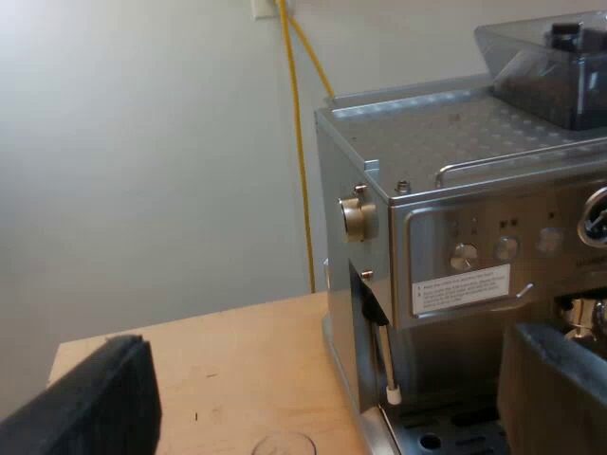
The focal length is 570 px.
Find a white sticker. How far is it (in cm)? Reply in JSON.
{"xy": [462, 289], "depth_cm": 38.5}
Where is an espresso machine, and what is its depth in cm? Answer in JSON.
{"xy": [455, 191], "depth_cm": 35.0}
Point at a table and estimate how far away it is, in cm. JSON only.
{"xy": [218, 351], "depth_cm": 75.9}
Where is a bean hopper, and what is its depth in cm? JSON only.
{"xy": [555, 66], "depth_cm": 41.8}
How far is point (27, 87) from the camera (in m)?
1.103
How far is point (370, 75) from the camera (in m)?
1.237
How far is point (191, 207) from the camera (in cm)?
126.9
